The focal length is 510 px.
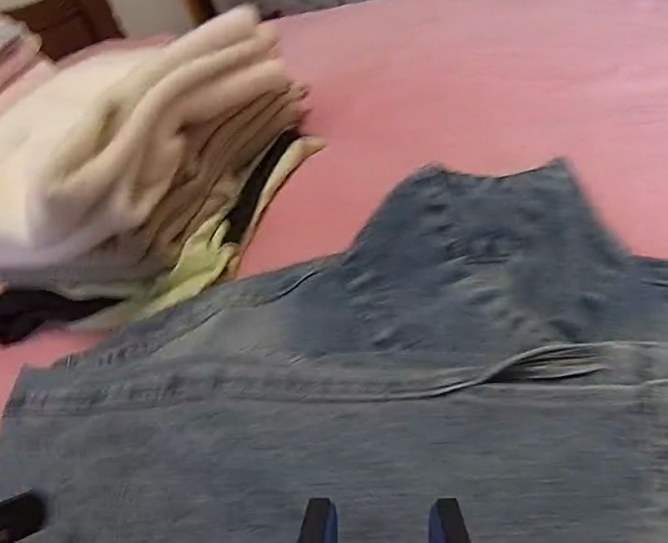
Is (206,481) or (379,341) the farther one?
(379,341)

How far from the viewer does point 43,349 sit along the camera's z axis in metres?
0.389

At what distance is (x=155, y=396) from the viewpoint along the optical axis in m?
0.269

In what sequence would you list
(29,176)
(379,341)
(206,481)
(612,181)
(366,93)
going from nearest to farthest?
(206,481)
(379,341)
(612,181)
(29,176)
(366,93)

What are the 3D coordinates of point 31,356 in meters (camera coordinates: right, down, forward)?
(-0.266, 0.060, 0.388)

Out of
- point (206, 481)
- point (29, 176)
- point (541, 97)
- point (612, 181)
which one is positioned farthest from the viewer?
point (541, 97)

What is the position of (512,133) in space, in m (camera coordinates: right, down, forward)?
(0.148, -0.123, 0.410)

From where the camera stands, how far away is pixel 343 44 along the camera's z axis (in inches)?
33.54

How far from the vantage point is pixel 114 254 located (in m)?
0.355

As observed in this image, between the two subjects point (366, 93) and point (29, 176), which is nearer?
point (29, 176)

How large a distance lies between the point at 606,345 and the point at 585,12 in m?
0.803

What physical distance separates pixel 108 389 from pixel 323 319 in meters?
0.143

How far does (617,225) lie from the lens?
0.917ft

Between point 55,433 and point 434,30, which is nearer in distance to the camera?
point 55,433

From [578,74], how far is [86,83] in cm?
51.6

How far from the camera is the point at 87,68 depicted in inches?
19.64

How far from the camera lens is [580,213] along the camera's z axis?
0.819 feet

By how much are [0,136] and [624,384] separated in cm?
54.0

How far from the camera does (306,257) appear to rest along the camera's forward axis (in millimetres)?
355

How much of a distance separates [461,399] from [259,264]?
20.6 centimetres

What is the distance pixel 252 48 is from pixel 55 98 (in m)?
0.213

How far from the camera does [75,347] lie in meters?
0.371

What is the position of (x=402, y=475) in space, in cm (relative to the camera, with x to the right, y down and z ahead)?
(2.6, 7.8, 18.5)
